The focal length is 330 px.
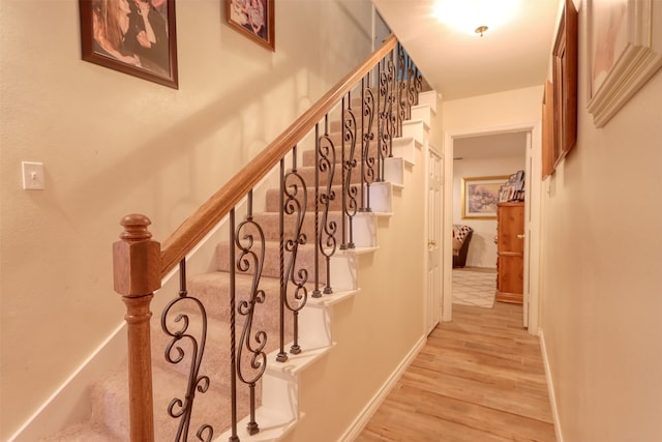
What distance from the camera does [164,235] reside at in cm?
204

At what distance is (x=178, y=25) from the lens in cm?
206

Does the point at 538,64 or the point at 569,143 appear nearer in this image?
the point at 569,143

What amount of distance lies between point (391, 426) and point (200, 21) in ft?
9.37

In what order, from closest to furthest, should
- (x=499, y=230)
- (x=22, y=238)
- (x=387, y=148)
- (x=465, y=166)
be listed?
(x=22, y=238), (x=387, y=148), (x=499, y=230), (x=465, y=166)

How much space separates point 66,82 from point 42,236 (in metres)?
0.75

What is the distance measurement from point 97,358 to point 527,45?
3399 mm

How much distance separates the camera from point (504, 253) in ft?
15.4

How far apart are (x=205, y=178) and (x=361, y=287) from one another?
1312mm

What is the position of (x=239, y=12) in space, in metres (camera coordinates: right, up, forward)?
(-0.68, 1.53, 2.44)

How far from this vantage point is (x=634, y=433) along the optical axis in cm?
67

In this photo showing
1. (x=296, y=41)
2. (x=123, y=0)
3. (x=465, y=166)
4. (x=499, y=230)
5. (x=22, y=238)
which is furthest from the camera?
(x=465, y=166)

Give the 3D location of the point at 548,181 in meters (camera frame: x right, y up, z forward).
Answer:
(1.74, 0.31, 2.64)

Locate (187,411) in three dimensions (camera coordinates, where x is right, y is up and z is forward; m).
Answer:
(-0.43, -0.57, 0.99)

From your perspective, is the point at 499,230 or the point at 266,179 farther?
the point at 499,230

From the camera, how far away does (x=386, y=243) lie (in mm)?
2213

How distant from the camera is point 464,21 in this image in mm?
2156

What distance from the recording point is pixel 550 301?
2.38 meters

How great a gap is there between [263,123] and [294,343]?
1879mm

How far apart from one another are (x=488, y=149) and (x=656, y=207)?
6.53 metres

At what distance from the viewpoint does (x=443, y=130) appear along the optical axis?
365cm

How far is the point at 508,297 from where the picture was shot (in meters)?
4.63
